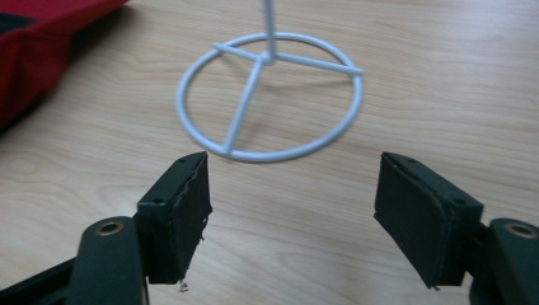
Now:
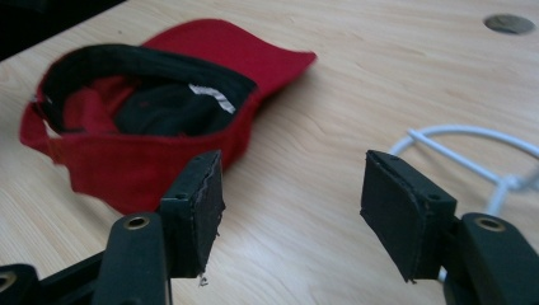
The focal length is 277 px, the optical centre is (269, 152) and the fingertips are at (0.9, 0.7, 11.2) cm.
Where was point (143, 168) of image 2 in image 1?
out of view
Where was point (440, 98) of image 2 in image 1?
[252, 16]
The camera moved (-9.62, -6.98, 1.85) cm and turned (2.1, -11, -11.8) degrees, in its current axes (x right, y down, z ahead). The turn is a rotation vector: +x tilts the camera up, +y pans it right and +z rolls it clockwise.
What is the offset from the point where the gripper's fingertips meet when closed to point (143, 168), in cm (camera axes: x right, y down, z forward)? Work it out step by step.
In image 1: out of view, so can't triangulate
Depth ≈ 18.0 cm
Right of the camera = (x − centre x) × depth / focal length = (143 − 269) × 18.0 / 277 = -8.2 cm
Down from the camera = (y − centre y) × depth / focal length = (168 − 152) × 18.0 / 277 = 1.0 cm
Offset = (right, down, depth) − fingertips = (-8.2, 1.0, 18.0) − (0.9, 0.7, 11.2) = (-9.1, 0.3, 6.8) cm
Is that point where the fingertips would close? no
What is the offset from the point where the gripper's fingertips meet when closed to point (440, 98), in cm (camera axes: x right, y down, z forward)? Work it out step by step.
In image 1: (252, 16)
Lens distortion: small
With the camera's turn undone = (252, 16) rotated by (-2.1, 11, 11.8) degrees = (332, 31)
Disparity in x = 332 − 440 = -108 px
Pixels from centre = 332 − 269 = 63 px
Depth = (focal length × move right − pixels from centre × move ahead) / disparity = (277 × (-9.62) − 63 × 1.85) / (-108) = (-2664.74 − 116.55) / (-108) = -2781.29 / (-108) = 25.8 cm
Right of the camera = (x − centre x) × depth / focal length = (440 − 269) × 25.8 / 277 = 15.9 cm
Down from the camera = (y − centre y) × depth / focal length = (98 − 152) × 25.8 / 277 = -5.0 cm
Offset = (right, down, depth) − fingertips = (15.9, -5.0, 25.8) − (0.9, 0.7, 11.2) = (15.0, -5.7, 14.6) cm
Is that point where the fingertips would close? no
